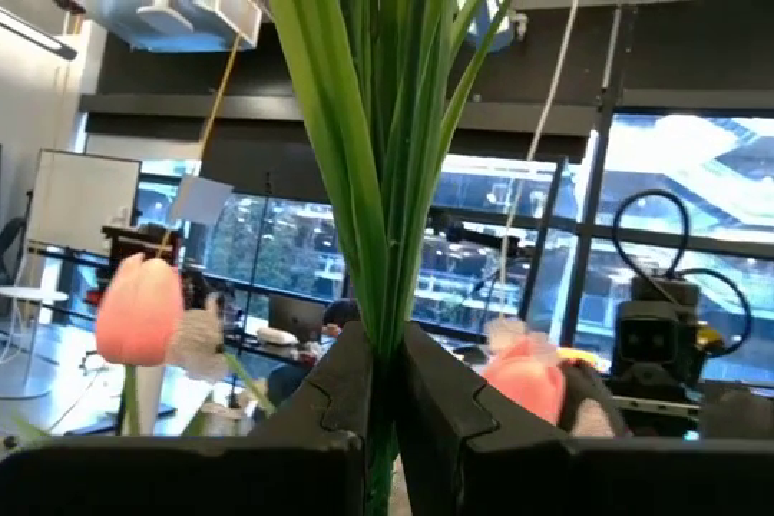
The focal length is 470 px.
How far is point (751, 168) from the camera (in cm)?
278.1
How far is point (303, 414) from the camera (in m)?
0.064
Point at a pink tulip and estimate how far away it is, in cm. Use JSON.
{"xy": [142, 308], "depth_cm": 19.0}
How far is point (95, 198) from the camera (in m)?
3.924
